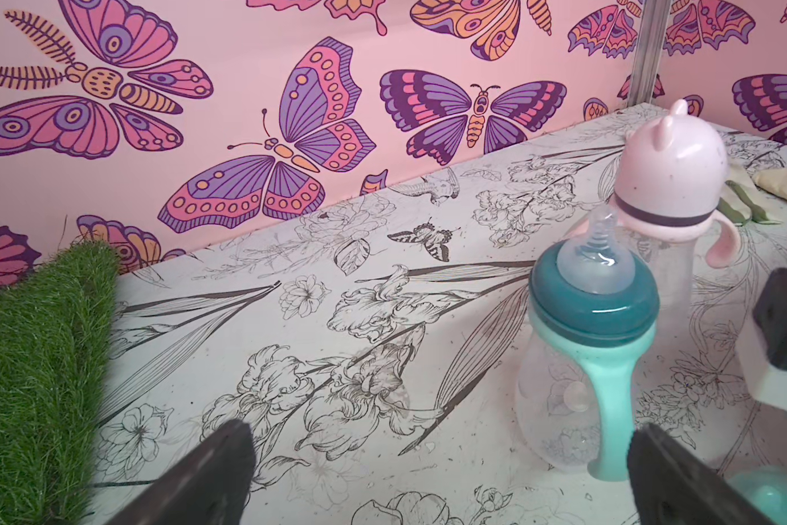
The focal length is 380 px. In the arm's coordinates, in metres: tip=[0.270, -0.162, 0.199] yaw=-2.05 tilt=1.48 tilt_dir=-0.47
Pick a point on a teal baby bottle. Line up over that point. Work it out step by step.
Teal baby bottle: pixel (591, 283)
Going straight down, the gripper lands: below the image
Error right in the image ~ 0.074 m
Error up in the image ~ 0.098 m
Image right, in the arm's axes = (cos(yaw), sin(yaw)) = (cos(-2.05), sin(-2.05)) = (-0.461, -0.887)
Image up, in the arm's axes = (-sin(yaw), cos(yaw)) = (0.887, -0.461)
Move = error right * image right + error up * image up = 0.074 * (-0.461, -0.887) + 0.098 * (0.887, -0.461) = (0.053, -0.111) m
Target = tip + move = (0.270, -0.162) + (0.053, -0.111) = (0.323, -0.273) m
Length of the move = sqrt(0.053**2 + (-0.111)**2) = 0.123 m
Lined up to begin with (within 0.02 m)? 0.123 >= 0.02, so no
